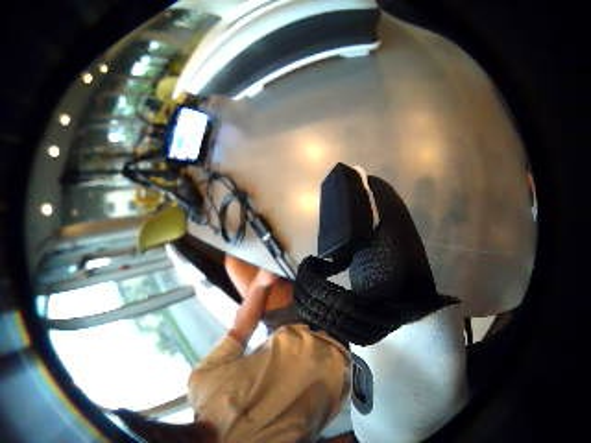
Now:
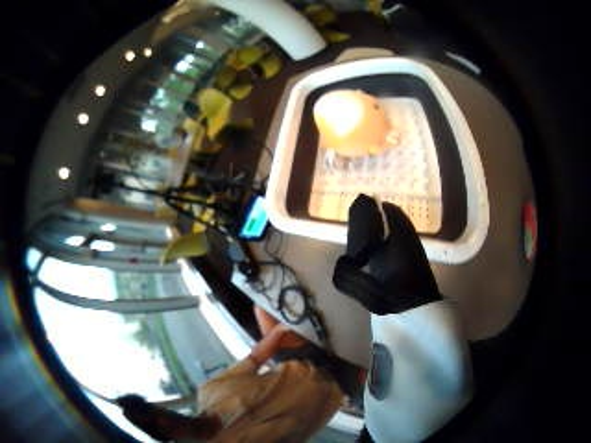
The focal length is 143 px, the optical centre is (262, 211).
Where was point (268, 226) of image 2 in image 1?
[203, 142]
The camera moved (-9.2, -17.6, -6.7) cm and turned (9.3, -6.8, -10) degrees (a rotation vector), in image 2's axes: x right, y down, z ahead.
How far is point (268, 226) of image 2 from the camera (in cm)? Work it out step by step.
Match in image 1: (203, 142)
Lens distortion: too large to triangulate
Depth ≈ 40.4 cm
